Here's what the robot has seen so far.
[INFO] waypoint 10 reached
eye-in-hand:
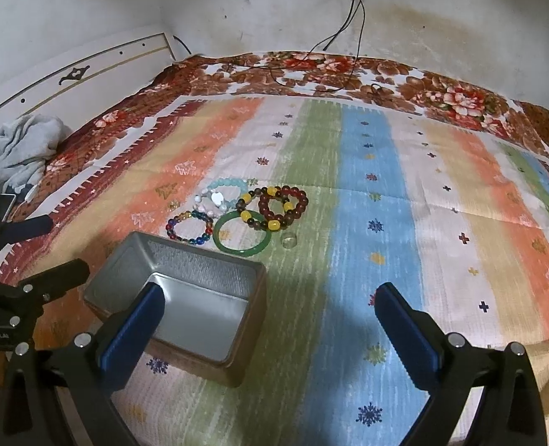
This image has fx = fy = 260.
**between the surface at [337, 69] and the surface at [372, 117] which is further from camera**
The surface at [337, 69].

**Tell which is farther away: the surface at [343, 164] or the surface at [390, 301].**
The surface at [343, 164].

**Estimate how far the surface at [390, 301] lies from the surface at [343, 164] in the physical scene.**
14.6 inches.

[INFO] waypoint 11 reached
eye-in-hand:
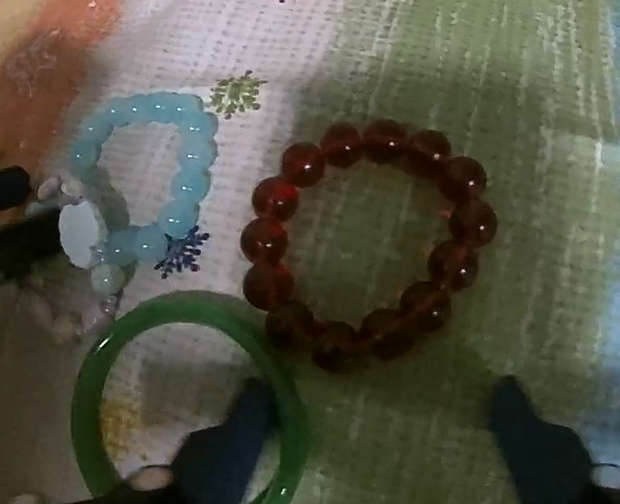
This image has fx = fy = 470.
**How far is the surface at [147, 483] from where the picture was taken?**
3.0 inches.

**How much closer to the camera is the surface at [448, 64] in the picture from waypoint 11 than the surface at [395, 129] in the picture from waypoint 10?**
15.8 inches.

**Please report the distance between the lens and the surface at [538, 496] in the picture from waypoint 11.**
2.8 inches.

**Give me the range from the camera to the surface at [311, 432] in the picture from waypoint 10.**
6.0 inches.

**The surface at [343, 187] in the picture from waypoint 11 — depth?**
5.3 inches.

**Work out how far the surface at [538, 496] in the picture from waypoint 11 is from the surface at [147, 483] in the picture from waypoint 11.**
3.0 inches.

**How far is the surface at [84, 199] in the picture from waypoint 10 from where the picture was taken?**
15.0 inches.

